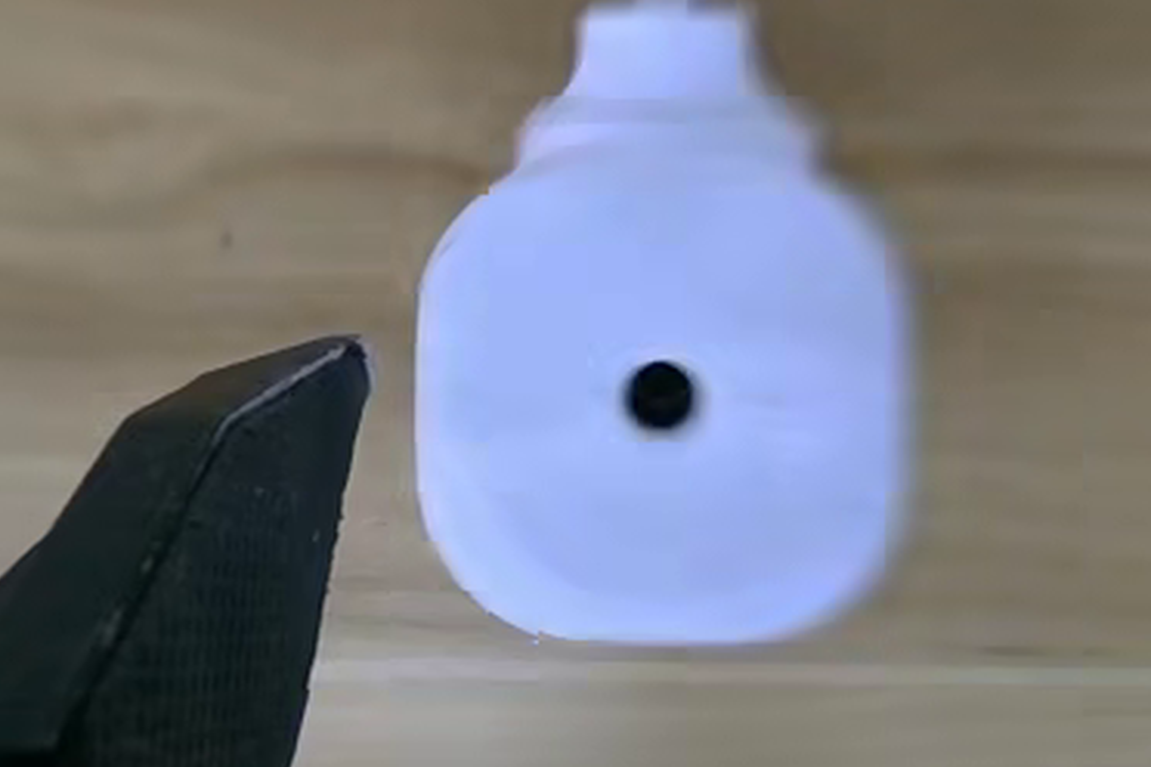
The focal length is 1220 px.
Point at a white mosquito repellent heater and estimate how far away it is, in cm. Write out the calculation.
Position in the image: (669, 360)
Edge pixels: (428, 267), (895, 267)
Size in the image = 895 - 428 = 467 px
Real size ~ 5.0 cm
Distance = focal length * real size / size in the image = 1220 * 5.0 / 467 = 13.1 cm
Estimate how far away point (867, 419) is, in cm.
12.8
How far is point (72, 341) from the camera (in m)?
0.17
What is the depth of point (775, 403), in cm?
12.6
